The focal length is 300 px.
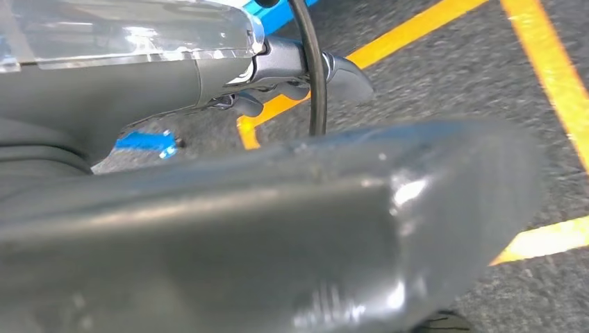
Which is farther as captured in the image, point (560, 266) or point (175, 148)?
point (175, 148)

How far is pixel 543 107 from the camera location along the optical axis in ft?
1.769

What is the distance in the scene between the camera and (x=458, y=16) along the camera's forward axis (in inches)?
23.55

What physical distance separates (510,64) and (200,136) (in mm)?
776

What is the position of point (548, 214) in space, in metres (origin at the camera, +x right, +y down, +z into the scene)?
(0.458, 0.081, 0.536)

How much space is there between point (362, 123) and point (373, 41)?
18.4cm

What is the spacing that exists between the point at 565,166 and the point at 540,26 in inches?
10.17

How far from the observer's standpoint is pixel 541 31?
1.774 ft

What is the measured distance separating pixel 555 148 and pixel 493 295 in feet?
0.976

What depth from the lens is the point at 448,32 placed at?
60.6cm

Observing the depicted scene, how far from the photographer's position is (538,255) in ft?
1.779

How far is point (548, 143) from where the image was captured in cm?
53.6

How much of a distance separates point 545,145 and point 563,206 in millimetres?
113

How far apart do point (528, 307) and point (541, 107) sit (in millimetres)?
370

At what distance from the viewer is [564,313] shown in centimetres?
52.7

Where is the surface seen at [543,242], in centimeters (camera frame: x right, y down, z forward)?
(45.1, 13.4, 53.9)

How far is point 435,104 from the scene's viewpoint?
61.7 centimetres

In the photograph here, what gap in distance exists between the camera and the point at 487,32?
0.577 m

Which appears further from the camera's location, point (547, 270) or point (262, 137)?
point (262, 137)

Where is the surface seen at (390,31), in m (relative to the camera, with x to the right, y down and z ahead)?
(0.209, -0.304, 0.656)

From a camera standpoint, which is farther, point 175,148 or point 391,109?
point 175,148
